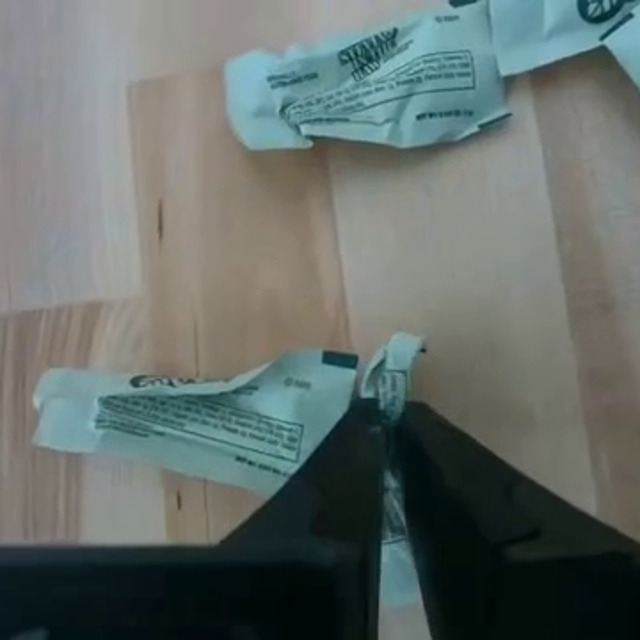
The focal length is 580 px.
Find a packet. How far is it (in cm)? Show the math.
Pixel: (395, 86)
Opposite edges: (230, 120), (495, 64)
Apparent size = sqrt((495 - 230)^2 + (120 - 64)^2) = 271 px
Real size ≈ 5.5 cm
Depth = focal length * real size / apparent size = 580 * 5.5 / 271 = 11.8 cm
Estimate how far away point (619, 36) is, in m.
0.107
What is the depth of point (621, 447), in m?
0.111
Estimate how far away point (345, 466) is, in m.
0.077
